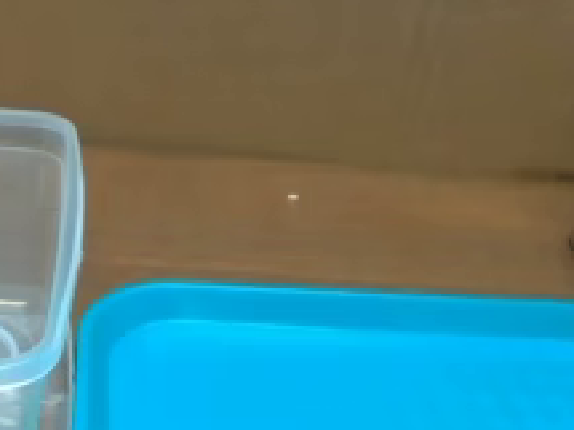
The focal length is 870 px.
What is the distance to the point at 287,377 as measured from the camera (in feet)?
1.318

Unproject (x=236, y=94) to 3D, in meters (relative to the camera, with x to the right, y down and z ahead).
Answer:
(-0.037, -0.083, 0.612)

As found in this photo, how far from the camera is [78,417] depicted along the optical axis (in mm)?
339

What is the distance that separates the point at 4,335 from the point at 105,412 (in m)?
0.067

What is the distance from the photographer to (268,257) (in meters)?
0.504

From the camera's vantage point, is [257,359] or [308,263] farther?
[308,263]

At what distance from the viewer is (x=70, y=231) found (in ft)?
0.921

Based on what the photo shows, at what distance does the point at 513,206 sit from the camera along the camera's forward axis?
2.047 ft

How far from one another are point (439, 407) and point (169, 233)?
18.9 centimetres

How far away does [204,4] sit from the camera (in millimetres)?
580

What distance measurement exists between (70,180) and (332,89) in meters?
0.334

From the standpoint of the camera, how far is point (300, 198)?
22.82 inches

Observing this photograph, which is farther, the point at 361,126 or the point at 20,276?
the point at 361,126

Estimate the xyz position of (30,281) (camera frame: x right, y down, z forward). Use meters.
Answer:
(-0.120, 0.031, 0.394)

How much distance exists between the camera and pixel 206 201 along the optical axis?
55.8 cm

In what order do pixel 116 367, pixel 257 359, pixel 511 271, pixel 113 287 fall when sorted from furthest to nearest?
pixel 511 271, pixel 113 287, pixel 257 359, pixel 116 367

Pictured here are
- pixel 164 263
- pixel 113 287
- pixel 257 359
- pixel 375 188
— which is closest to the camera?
pixel 257 359

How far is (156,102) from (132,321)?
235 millimetres

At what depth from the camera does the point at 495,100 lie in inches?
25.31

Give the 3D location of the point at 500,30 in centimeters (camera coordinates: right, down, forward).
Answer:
(13.8, -12.2, 62.0)

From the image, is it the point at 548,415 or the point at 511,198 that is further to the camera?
the point at 511,198

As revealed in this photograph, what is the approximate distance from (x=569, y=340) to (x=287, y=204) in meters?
0.189

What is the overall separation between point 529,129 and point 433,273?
18.8 centimetres
